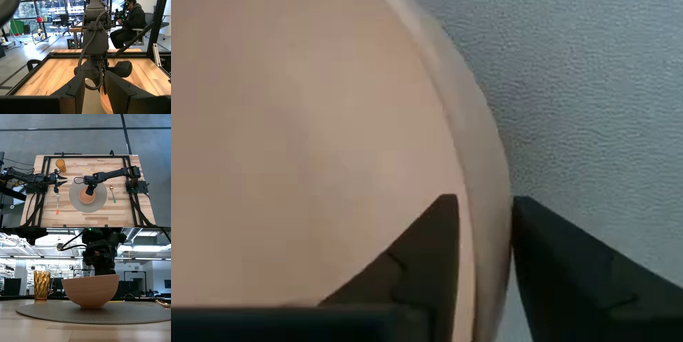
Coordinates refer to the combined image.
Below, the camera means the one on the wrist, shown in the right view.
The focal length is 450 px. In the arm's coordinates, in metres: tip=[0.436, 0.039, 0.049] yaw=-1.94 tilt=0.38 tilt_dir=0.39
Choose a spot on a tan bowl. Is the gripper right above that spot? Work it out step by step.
Tan bowl: pixel (246, 134)
Spot straight below the gripper: (487, 210)
Error right in the image ~ -0.090 m
Error up in the image ~ 0.013 m
Image right, in the arm's axes = (cos(yaw), sin(yaw)) = (cos(-1.94), sin(-1.94)) = (-0.361, -0.933)
Image up, in the arm's axes = (-sin(yaw), cos(yaw)) = (0.933, -0.361)
Move = error right * image right + error up * image up = -0.090 * (-0.361, -0.933) + 0.013 * (0.933, -0.361) = (0.045, 0.079) m
New position = tip + move = (0.436, 0.039) + (0.045, 0.079) = (0.481, 0.118) m
Length of the move = sqrt(0.045**2 + 0.079**2) = 0.091 m
Lined up (within 0.02 m)? 0.091 >= 0.02, so no
